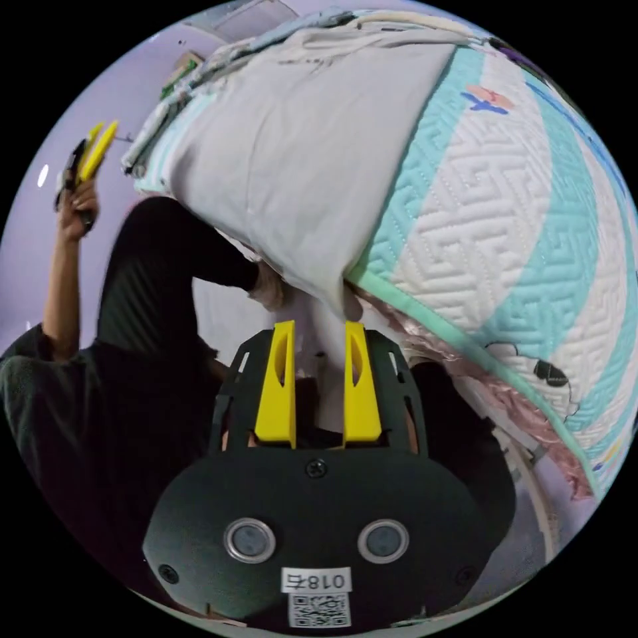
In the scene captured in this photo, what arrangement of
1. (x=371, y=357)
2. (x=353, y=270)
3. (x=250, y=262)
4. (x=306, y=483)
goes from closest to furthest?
(x=306, y=483) < (x=371, y=357) < (x=353, y=270) < (x=250, y=262)

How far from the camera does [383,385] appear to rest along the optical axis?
0.247 ft

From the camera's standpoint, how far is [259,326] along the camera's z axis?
635 millimetres

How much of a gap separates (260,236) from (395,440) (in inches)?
6.70

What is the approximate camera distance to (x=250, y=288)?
1.630 feet

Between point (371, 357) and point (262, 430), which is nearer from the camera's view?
point (262, 430)

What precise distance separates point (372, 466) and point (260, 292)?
52.2 centimetres

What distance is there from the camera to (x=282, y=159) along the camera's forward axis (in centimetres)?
9.6

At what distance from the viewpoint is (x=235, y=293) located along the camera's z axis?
26.59 inches

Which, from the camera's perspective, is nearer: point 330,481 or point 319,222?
point 330,481

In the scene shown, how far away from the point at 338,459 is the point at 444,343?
0.12 meters

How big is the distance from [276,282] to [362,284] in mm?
456

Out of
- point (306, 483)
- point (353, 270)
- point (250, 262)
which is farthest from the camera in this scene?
point (250, 262)

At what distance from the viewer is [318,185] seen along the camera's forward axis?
3.78 inches

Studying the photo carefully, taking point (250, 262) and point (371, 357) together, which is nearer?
point (371, 357)

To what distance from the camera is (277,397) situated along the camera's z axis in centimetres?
7.0

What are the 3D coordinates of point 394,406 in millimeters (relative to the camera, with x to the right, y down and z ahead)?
(29, 32, 67)

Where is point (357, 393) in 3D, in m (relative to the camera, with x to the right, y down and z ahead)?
(0.015, 0.028, 0.072)

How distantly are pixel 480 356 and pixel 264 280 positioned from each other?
1.664 ft

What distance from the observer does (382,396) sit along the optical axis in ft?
0.23

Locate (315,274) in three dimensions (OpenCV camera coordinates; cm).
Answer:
(-0.4, -3.7, 13.4)

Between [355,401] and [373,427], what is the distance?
1.3 cm

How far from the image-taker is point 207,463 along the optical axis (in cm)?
4.2
